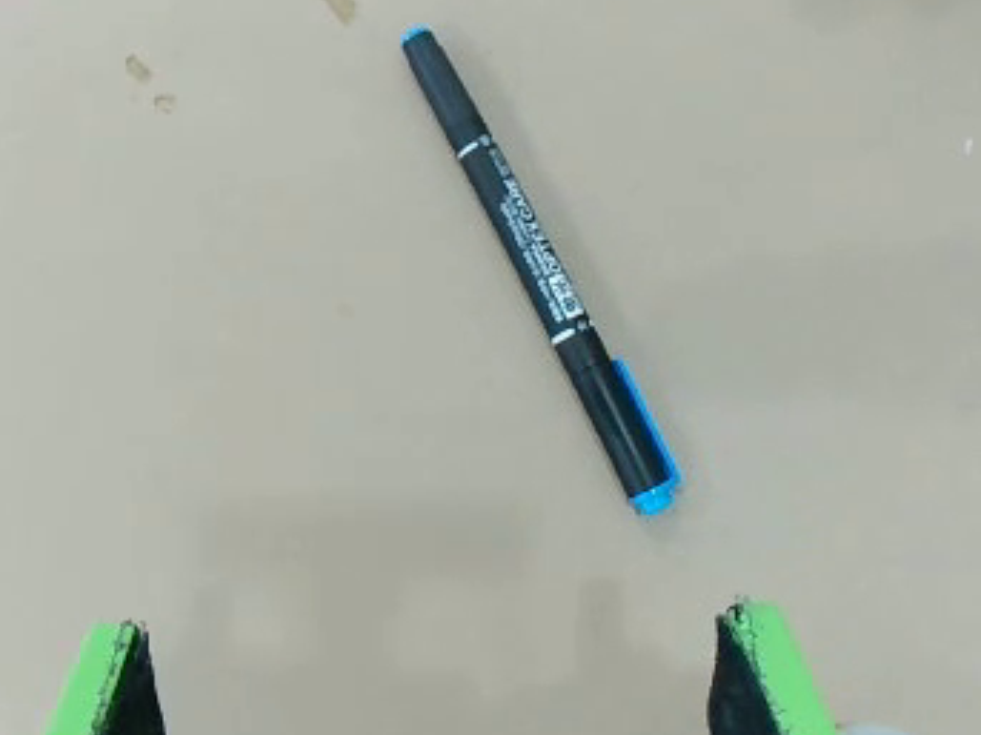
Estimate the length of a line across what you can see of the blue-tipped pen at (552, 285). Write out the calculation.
Real size ≈ 13.2 cm
Endpoints: (424, 30), (666, 511)
Apparent size = √((666 − 424)² + (511 − 30)²) = 538 px
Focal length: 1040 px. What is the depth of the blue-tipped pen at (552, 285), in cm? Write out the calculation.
Depth = focal length × real size ÷ apparent size = 1040 × 13.2 ÷ 538 = 25.5 cm
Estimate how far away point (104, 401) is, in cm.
26.3
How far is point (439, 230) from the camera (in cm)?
25.5
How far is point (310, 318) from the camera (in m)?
0.257
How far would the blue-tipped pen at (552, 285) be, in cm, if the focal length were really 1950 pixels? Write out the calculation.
Depth = focal length × real size ÷ apparent size = 1950 × 13.2 ÷ 538 = 47.8 cm
